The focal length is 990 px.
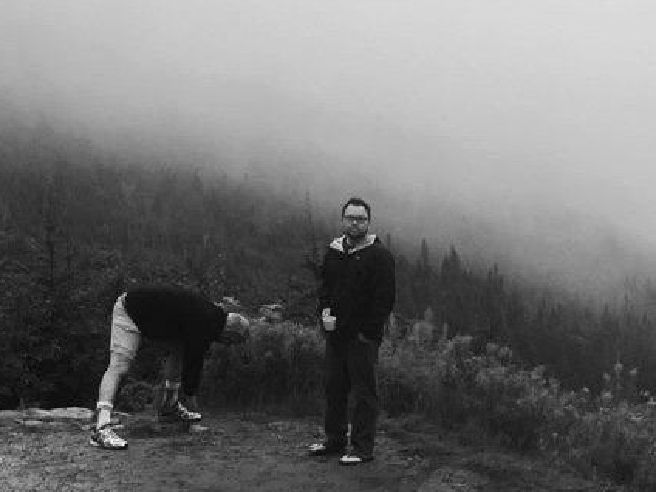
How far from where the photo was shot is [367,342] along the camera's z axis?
32.1ft

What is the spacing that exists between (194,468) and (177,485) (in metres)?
0.60

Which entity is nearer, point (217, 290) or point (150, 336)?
point (150, 336)

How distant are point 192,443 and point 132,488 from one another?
1.75 metres

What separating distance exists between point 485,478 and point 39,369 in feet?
88.3

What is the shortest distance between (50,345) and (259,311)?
63.9ft

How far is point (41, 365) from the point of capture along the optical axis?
33.7m

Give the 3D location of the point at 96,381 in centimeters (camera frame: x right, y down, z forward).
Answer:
(-732, 437, 3354)

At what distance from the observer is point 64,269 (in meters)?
36.2

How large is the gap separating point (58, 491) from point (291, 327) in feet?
16.3

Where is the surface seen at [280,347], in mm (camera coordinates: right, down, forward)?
(-587, 1321, 13153)

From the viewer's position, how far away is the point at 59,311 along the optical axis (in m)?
34.0

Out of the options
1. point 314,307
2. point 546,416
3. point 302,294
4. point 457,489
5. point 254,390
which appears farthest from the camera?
point 302,294

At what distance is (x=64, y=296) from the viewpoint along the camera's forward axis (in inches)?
1345

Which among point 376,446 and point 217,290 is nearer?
point 376,446

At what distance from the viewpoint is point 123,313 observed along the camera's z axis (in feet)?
35.4

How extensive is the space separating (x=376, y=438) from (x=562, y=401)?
6.88ft

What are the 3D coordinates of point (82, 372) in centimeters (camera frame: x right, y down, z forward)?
(-773, 405, 3346)

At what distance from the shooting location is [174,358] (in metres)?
11.5

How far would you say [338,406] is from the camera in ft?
33.0

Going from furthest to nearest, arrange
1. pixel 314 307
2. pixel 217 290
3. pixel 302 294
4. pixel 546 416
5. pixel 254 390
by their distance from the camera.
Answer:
pixel 217 290 → pixel 302 294 → pixel 314 307 → pixel 254 390 → pixel 546 416

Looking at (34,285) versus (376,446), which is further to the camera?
(34,285)

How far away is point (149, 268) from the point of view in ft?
131
